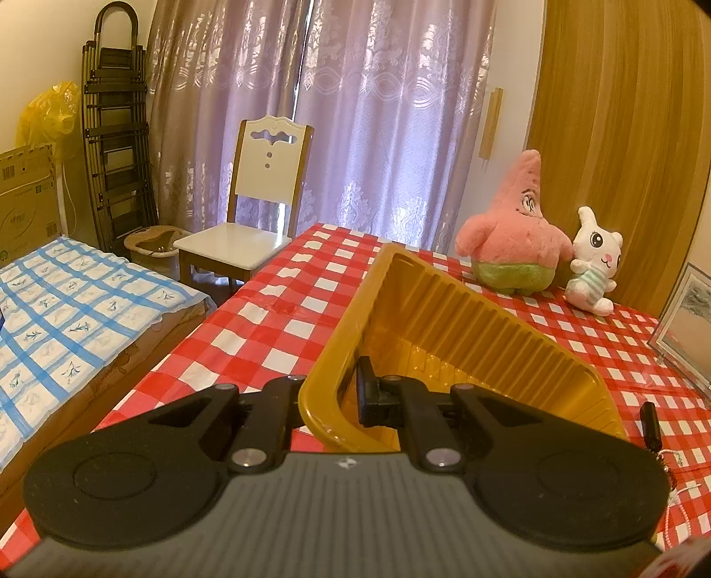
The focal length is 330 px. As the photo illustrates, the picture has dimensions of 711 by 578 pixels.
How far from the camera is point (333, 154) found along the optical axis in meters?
1.429

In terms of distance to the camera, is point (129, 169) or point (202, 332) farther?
point (129, 169)

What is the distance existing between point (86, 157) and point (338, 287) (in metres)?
1.705

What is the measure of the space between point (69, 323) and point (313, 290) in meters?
0.686

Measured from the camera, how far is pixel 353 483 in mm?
52

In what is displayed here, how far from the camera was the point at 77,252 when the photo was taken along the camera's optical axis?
910 mm

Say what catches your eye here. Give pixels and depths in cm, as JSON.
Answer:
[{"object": "white chair", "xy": [235, 244], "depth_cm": 134.9}, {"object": "yellow ribbed plastic tray", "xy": [467, 320], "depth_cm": 27.6}, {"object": "pink star plush", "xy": [516, 240], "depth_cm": 46.6}, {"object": "red-checked tablecloth", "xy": [276, 311], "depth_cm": 36.4}, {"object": "white rabbit plush", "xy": [593, 267], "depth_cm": 47.3}, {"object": "blue-checked cover", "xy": [67, 311], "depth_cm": 64.2}]

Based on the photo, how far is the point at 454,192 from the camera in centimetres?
137.2

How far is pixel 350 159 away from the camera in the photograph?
4.648 feet

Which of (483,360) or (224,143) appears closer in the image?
(483,360)

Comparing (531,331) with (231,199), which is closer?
(531,331)

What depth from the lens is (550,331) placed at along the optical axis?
1.414ft

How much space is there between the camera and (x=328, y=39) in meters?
1.215

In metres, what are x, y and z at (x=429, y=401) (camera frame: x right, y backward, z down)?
(0.022, -0.086, 0.033)

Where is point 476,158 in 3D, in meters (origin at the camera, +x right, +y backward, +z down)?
(0.486, -1.130, -0.467)

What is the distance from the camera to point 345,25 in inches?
46.34

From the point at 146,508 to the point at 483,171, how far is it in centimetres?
105.9

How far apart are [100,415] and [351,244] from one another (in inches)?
25.48
